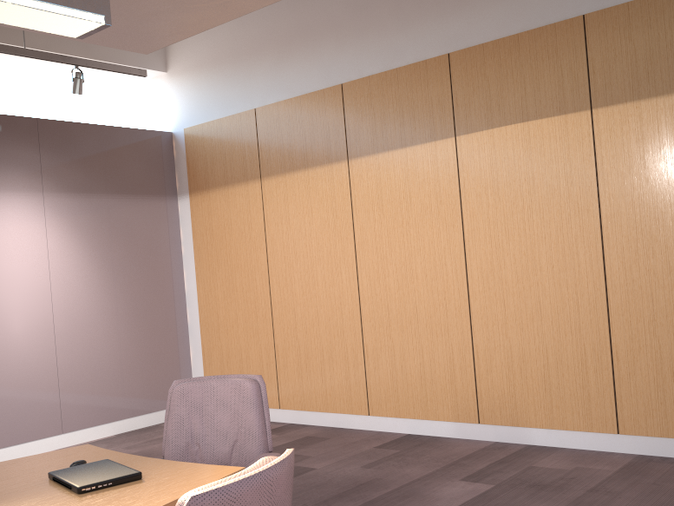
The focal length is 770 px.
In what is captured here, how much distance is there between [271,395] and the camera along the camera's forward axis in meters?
7.44

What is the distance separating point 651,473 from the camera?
4.77 metres

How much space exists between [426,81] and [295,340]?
2665mm

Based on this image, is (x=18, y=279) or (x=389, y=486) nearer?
(x=389, y=486)

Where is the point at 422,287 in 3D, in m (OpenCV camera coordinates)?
(0.69, 0.28, 6.30)

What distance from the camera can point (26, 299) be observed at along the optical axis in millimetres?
6844

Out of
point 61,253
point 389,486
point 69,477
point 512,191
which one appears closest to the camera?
point 69,477

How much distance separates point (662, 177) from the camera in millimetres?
5075

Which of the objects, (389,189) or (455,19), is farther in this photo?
(389,189)

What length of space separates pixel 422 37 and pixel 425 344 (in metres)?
2.48

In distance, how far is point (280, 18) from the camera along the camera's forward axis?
720 centimetres

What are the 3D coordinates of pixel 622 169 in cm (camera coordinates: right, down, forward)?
(193, -56, 524)

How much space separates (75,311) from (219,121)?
2.34 meters

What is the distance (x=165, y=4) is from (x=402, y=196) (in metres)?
2.56

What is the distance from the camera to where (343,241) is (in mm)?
6811

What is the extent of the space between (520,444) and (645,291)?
1.49 metres

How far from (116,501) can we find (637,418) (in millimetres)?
3943

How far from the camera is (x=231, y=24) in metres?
7.63

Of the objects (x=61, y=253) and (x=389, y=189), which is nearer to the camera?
(x=389, y=189)

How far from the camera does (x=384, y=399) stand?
6.58 metres

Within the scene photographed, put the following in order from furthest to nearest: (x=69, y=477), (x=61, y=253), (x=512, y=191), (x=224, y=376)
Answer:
(x=61, y=253) → (x=512, y=191) → (x=224, y=376) → (x=69, y=477)

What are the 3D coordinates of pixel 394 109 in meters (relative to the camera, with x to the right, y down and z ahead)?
(0.47, -1.19, 6.41)

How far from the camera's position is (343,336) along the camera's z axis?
6.84 meters
